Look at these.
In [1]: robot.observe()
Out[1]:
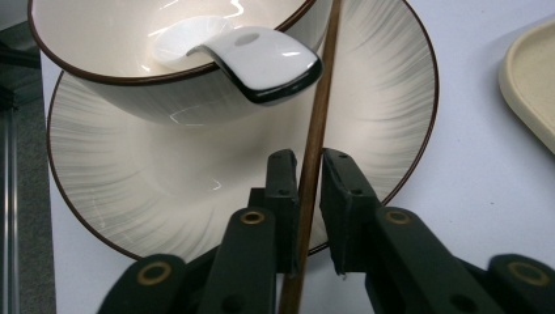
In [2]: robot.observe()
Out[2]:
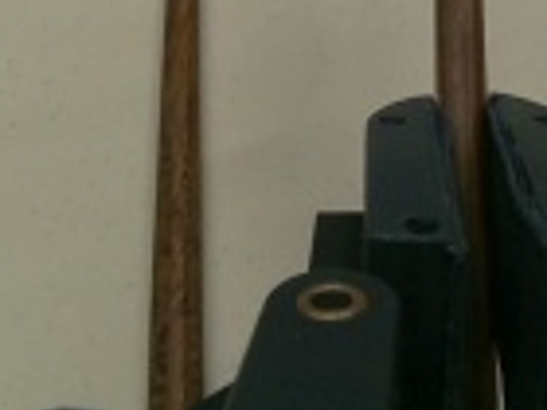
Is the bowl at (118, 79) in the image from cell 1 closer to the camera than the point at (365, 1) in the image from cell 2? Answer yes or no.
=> yes
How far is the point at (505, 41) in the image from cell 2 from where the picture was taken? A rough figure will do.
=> around 0.16 metres
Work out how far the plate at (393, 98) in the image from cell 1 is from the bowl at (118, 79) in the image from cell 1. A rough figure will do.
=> around 0.11 metres
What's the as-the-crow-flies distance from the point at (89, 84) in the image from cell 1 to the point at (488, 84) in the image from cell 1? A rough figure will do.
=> around 0.18 metres
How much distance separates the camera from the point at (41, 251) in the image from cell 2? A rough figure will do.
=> around 0.14 metres
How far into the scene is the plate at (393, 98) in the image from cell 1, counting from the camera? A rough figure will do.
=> around 0.14 metres
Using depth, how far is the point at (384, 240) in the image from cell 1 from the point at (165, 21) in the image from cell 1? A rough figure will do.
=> around 0.15 metres
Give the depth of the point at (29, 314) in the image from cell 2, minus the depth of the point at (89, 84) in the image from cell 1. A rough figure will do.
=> 0.04 metres
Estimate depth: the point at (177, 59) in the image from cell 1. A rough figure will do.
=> around 0.14 metres
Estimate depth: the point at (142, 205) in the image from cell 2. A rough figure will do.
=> around 0.14 metres
